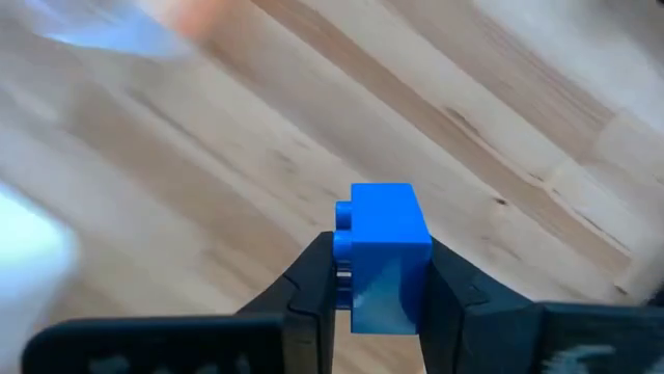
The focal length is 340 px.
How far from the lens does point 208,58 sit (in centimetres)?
20.1

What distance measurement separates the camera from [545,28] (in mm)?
198

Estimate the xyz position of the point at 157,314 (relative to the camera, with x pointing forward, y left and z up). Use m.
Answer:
(0.226, 0.121, -0.085)

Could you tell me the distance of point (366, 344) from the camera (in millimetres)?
229

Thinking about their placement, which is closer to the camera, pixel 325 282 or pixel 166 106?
pixel 325 282

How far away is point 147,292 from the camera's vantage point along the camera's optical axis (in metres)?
0.224

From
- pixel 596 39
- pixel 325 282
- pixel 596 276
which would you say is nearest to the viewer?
pixel 325 282

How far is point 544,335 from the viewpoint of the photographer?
40 mm

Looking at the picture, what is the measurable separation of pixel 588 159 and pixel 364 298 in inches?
7.96

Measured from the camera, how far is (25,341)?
227mm

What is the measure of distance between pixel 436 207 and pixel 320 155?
0.081m

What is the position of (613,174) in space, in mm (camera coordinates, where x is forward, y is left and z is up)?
(212, -177, 9)

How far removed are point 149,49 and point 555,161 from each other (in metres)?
0.260

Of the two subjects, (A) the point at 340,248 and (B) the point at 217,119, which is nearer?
(A) the point at 340,248

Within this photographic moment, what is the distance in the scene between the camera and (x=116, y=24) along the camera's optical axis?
198mm

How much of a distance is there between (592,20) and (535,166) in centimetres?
9.1

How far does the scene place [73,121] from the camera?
0.678 ft

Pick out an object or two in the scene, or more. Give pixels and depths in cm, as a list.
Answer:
- blue block [384, 256]: 8.2 cm
